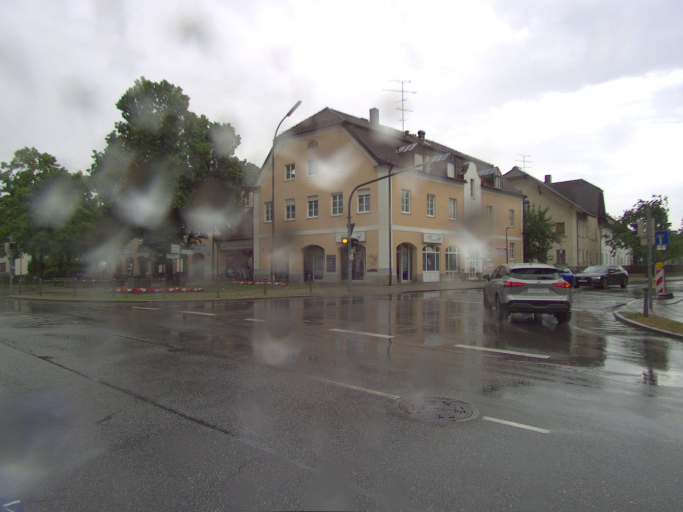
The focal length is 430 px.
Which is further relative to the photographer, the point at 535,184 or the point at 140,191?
the point at 535,184

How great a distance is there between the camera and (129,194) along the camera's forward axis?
80.2 ft

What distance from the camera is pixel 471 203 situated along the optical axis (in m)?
36.4

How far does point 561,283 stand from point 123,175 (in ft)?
79.7

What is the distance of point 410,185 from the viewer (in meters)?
30.5

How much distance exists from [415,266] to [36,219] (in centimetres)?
3244

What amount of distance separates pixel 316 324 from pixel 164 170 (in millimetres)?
14945

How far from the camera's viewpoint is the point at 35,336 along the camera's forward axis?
8.50 metres

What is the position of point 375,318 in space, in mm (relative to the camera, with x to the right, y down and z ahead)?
(2241, 4133, 28884)

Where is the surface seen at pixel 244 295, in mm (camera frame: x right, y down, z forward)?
(-5065, 1978, 21912)

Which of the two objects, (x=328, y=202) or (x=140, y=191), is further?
(x=328, y=202)

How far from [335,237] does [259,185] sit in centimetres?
904

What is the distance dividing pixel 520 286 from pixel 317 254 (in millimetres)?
30535

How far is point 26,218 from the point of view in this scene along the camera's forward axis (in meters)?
37.5

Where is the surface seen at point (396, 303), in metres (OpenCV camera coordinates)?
(3.67, 3.11, 28.89)

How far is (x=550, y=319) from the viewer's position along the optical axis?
36.3 feet

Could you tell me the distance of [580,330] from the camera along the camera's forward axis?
1101 cm

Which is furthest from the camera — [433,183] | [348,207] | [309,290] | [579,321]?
[433,183]

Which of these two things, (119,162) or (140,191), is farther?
(119,162)

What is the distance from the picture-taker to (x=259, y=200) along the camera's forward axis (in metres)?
35.3

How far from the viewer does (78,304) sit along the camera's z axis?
65.0 ft

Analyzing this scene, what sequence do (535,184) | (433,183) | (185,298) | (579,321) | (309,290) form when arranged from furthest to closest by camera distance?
(535,184) → (433,183) → (309,290) → (185,298) → (579,321)

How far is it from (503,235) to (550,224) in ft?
25.3
